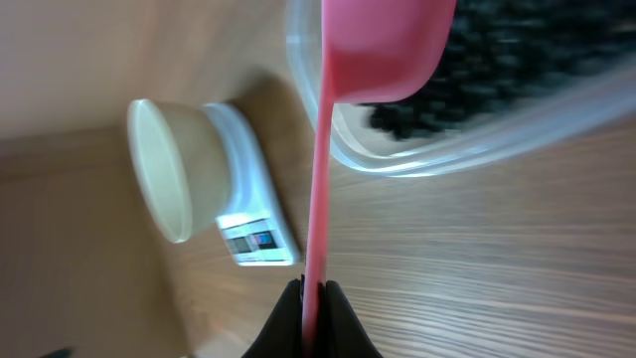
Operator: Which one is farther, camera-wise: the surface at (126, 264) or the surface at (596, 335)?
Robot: surface at (126, 264)
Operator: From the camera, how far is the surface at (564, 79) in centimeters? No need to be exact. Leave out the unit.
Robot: 13
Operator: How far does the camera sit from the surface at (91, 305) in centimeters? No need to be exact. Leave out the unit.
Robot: 92
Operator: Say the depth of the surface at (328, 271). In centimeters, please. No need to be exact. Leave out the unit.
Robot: 34
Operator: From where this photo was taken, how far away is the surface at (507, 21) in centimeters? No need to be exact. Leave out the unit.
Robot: 14
